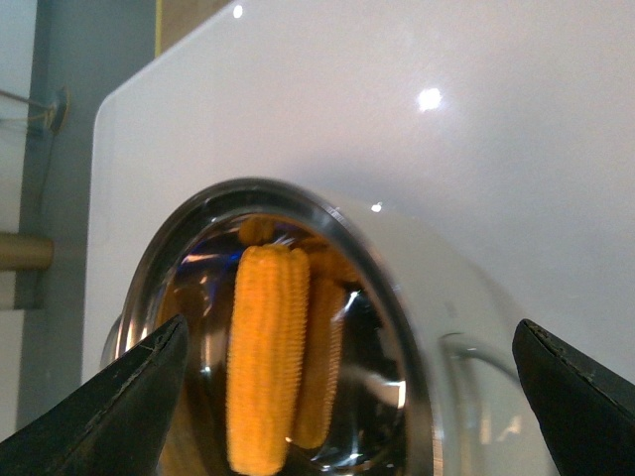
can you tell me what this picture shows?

a gripper's two dark fingers are over a shiny metal pot with a yellow-orange corn cob in it, sitting on a white table.

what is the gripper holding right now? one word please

nothing

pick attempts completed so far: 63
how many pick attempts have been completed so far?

63 pick attempts

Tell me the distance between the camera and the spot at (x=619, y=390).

around 7.3cm

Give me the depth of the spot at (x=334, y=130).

around 36.2cm

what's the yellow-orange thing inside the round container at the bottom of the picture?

it looks like a corn cob, probably a toy one.

